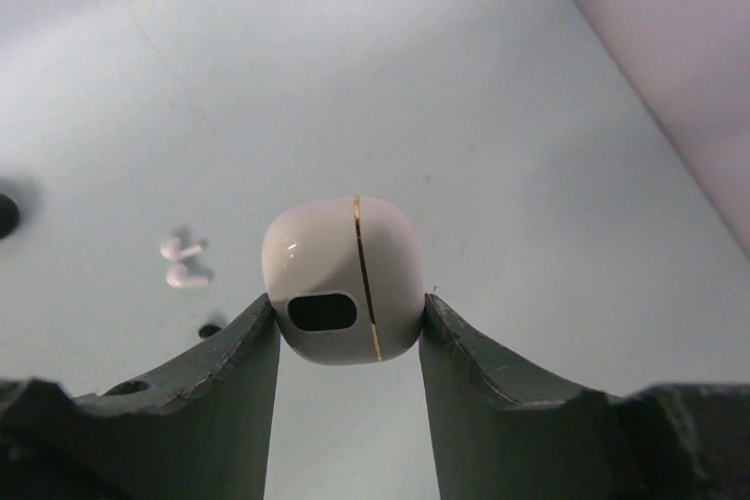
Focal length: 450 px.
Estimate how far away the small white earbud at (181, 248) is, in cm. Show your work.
Physical span ≈ 3.4 cm
Opposite edges: (160, 248), (203, 248)
Span in pixels = 203 − 160 = 43 px
Depth = focal length × physical span ÷ span in pixels = 450 × 3.4 ÷ 43 = 35.6 cm
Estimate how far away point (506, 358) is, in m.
0.09
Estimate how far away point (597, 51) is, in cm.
46.3
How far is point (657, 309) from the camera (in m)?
0.42
